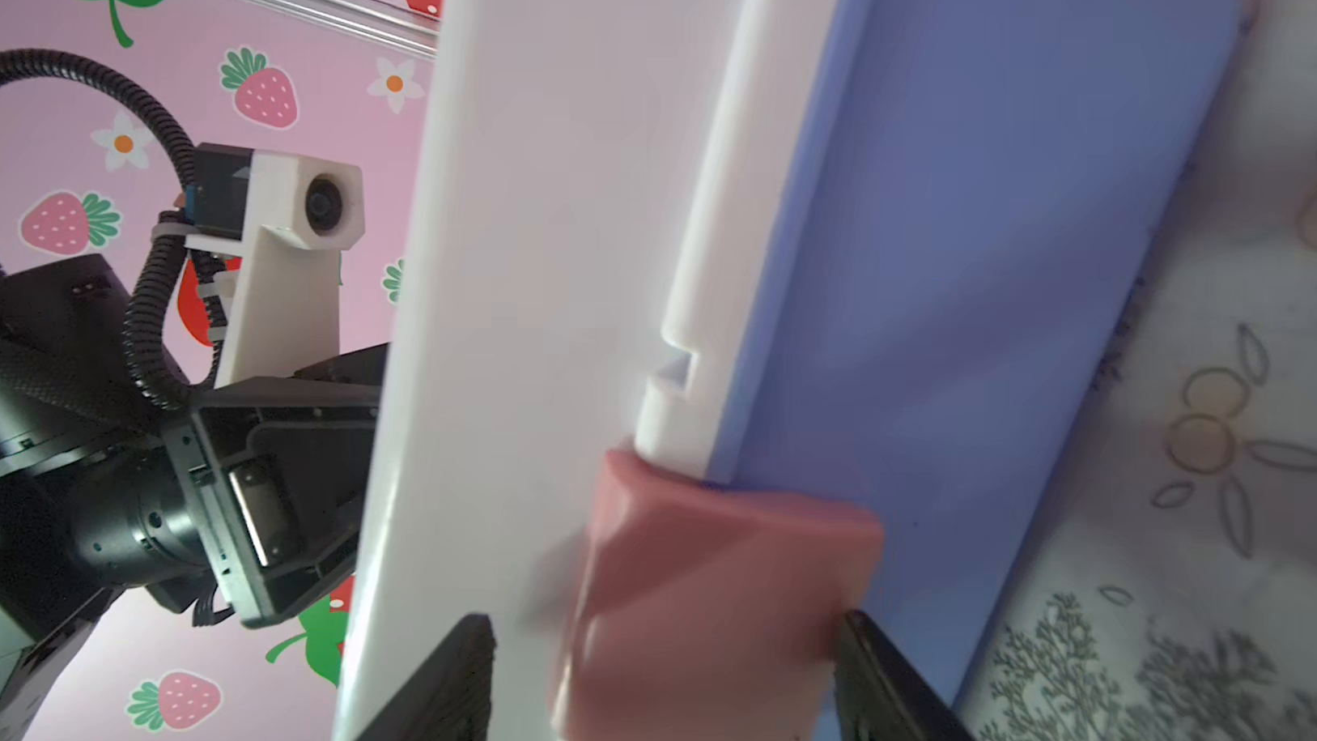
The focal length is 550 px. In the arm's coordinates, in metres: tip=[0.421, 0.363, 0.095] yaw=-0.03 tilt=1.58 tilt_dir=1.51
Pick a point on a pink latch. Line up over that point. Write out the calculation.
Pink latch: pixel (703, 619)
Spot straight below the gripper: (657, 646)
Gap right in the image ≈ 0.013 m
Gap up in the image ≈ -0.005 m, ignoring height (the point only appears above the landing spot because of the viewpoint)
Image right, in the arm's axes = (cos(yaw), sin(yaw)) = (cos(-0.03), sin(-0.03)) = (1.000, -0.030)
Image up, in the arm's axes = (-sin(yaw), cos(yaw)) = (0.030, 1.000)
Move = gap right × image right + gap up × image up = 0.013 × (1.000, -0.030) + (-0.005) × (0.030, 1.000) = (0.013, -0.005) m
New position = tip + move = (0.421, 0.363) + (0.013, -0.005) = (0.434, 0.358) m
Length of the move = √(0.013² + (-0.005)²) = 0.014 m
Lined up to begin with (within 0.02 m)? 0.014 < 0.02, so yes
